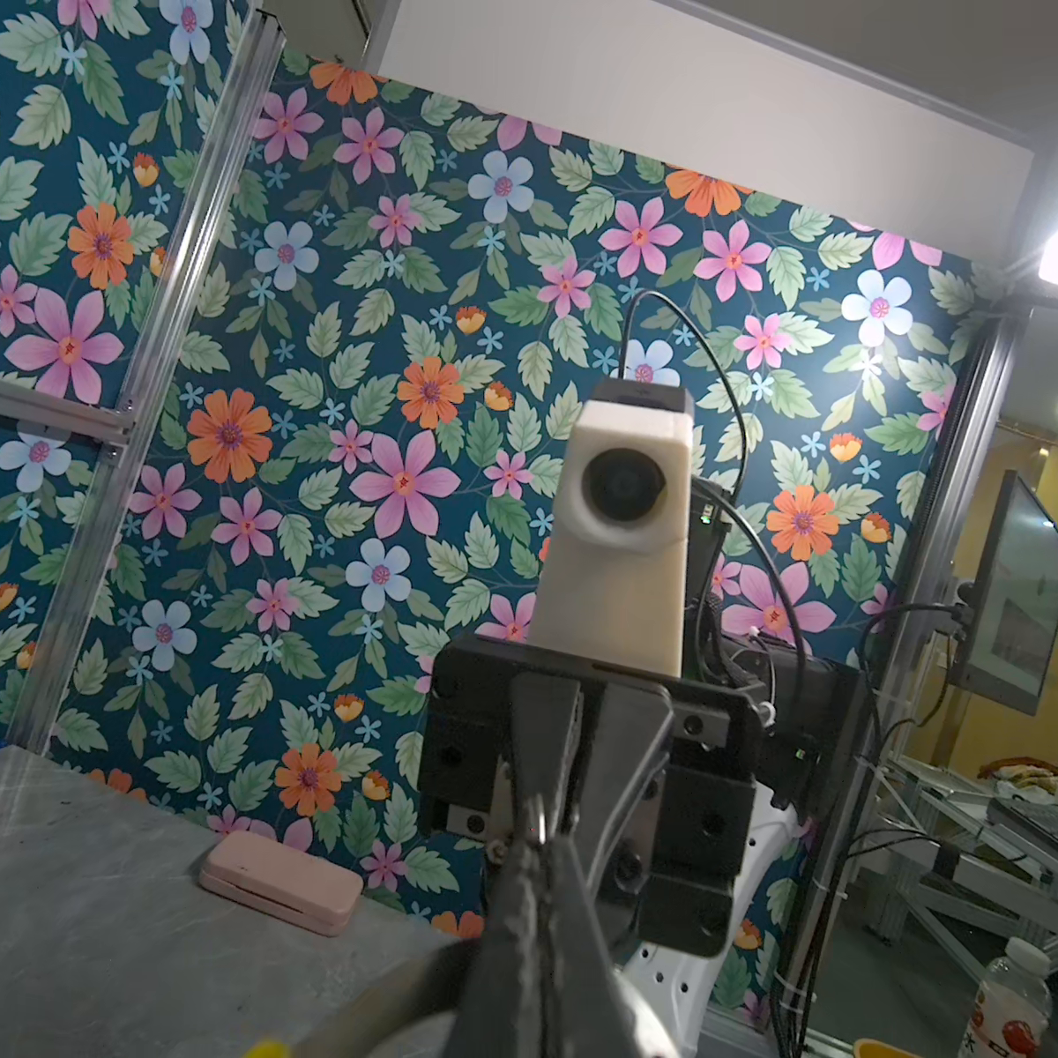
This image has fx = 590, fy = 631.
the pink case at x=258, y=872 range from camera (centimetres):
64
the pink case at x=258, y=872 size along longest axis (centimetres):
17
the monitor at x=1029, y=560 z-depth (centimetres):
65
